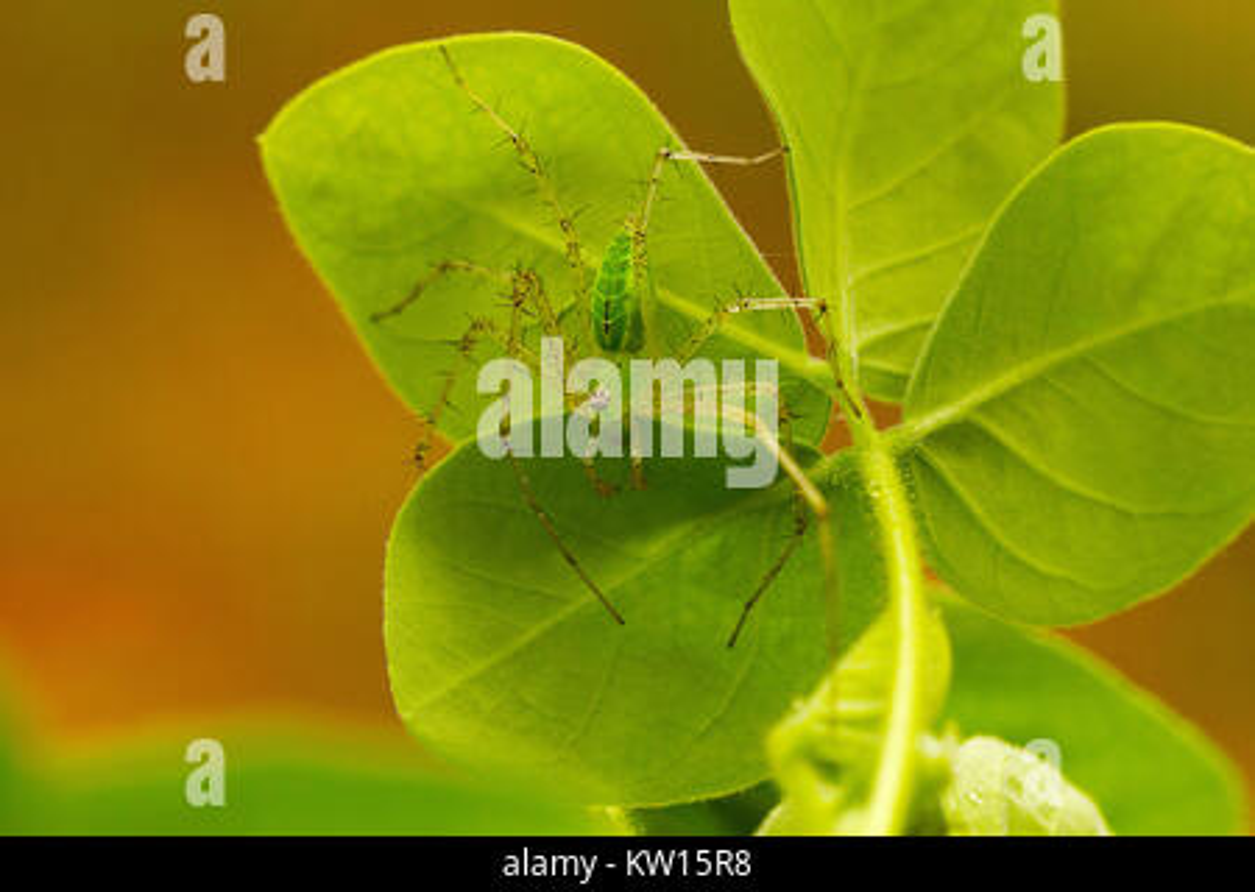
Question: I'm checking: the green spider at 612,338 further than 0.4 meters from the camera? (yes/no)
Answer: no

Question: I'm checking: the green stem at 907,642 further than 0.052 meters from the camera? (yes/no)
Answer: yes

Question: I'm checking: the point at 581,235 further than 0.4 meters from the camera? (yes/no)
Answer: no

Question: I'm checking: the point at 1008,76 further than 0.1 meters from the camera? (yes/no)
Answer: yes

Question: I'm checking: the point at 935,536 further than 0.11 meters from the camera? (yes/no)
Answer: yes

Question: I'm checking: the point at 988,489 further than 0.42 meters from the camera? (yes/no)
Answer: no

